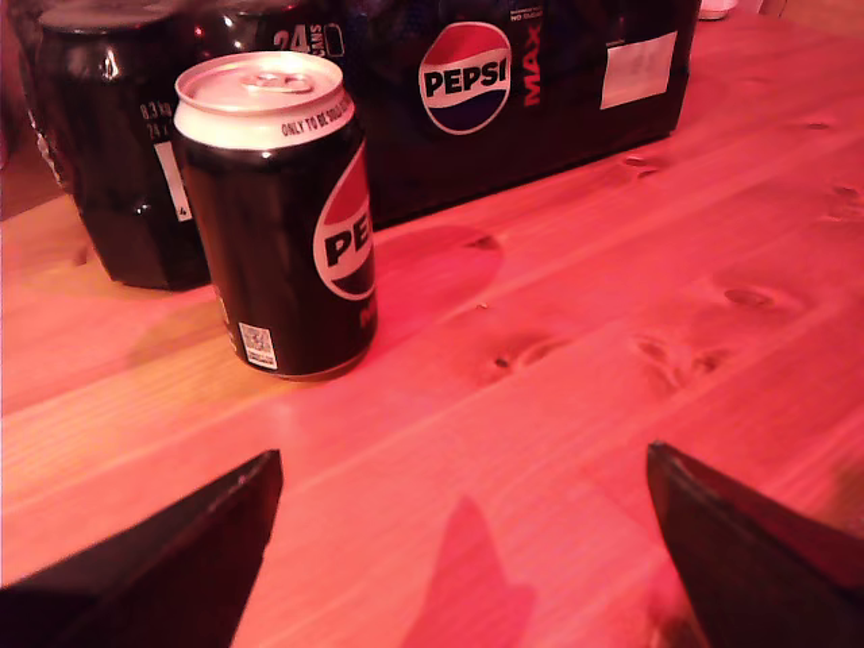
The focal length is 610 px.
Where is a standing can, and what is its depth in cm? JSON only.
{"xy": [276, 223], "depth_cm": 20.3}
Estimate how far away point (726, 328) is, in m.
0.28
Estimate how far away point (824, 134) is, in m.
0.45
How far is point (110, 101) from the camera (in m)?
0.24
